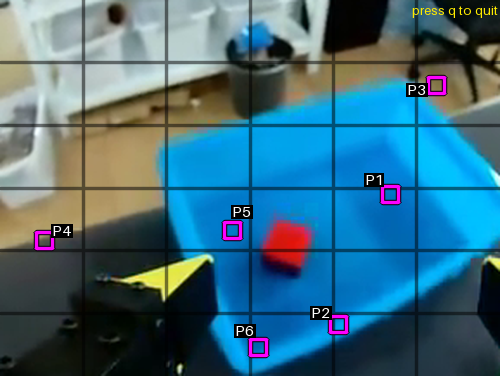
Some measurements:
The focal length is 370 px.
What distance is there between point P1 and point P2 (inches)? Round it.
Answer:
7
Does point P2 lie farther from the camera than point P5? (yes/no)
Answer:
No
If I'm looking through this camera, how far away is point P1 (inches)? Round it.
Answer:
12
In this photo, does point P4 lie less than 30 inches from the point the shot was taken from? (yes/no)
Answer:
Yes
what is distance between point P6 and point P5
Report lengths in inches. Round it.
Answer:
4
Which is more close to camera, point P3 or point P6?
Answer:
point P6
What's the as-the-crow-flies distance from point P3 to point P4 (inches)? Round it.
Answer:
67
